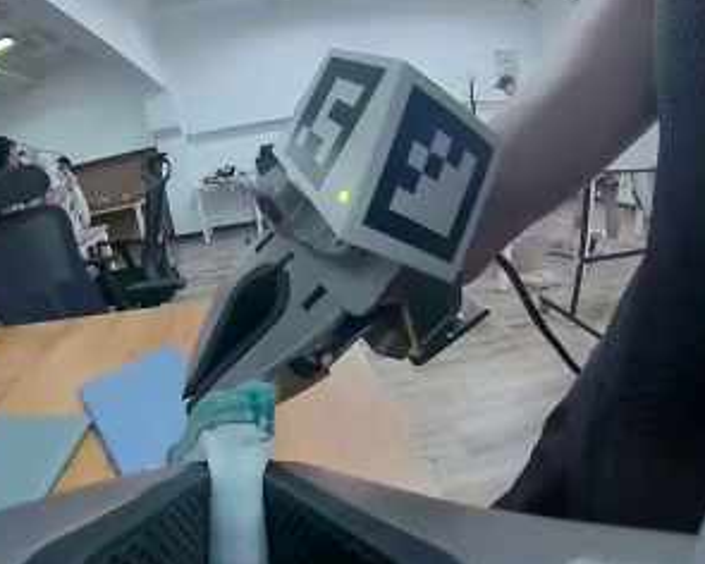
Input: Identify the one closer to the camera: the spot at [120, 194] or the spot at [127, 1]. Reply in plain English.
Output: The spot at [127, 1] sits closer.
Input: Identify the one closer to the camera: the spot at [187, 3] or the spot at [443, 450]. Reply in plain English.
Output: The spot at [443, 450] sits closer.
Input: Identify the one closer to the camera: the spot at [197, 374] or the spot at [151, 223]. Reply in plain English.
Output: The spot at [197, 374] sits closer.
